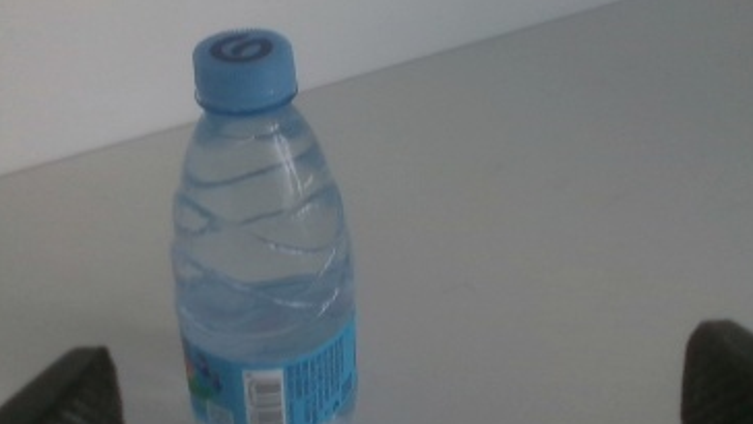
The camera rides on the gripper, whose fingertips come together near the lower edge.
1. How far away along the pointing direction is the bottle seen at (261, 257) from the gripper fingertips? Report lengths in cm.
18.7 centimeters.
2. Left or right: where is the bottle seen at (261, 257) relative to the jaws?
Left.
